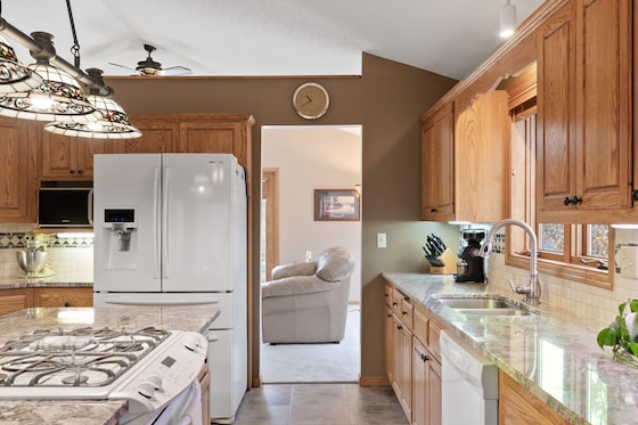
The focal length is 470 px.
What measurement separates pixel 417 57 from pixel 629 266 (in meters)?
2.37

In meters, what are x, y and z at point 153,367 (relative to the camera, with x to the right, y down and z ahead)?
(-0.49, 0.45, 1.37)

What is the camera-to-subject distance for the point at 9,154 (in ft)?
12.0

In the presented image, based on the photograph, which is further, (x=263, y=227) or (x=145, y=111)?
(x=263, y=227)

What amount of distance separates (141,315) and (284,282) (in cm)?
266

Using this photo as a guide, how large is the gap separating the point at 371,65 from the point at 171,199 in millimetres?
1989

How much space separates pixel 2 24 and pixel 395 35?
8.54 feet

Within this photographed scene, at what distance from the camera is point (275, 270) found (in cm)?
571

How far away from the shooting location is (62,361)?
1.41 meters

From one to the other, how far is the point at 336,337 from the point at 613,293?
344 cm

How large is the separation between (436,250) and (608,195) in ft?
7.38

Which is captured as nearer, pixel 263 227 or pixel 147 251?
pixel 147 251

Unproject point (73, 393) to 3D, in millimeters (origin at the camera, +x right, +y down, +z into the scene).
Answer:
(-609, 449, 1150)

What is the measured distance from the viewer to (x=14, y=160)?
3.68 m

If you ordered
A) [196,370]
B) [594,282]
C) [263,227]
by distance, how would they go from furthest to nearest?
[263,227]
[594,282]
[196,370]

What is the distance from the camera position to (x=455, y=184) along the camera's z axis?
3.03 metres

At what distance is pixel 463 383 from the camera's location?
67.8 inches

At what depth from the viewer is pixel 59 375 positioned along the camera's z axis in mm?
1272

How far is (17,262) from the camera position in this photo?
3.93 m

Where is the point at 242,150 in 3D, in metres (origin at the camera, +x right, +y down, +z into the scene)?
(-0.60, -0.48, 3.65)

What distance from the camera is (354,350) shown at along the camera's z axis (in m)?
4.80

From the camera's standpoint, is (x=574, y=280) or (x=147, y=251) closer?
(x=574, y=280)

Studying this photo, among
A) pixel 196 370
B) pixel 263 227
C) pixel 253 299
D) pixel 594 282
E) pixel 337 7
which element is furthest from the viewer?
pixel 263 227
